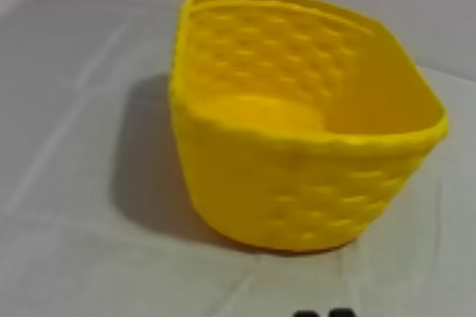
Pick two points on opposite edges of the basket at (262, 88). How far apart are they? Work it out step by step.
Actual size ≈ 17.1 cm
Edge pixels: (172, 107), (435, 143)
Size in the image = sqrt((435 - 172)^2 + (143 - 107)^2) = 265 px
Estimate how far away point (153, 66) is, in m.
0.535
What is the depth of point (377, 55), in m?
0.454
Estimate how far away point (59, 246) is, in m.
0.332
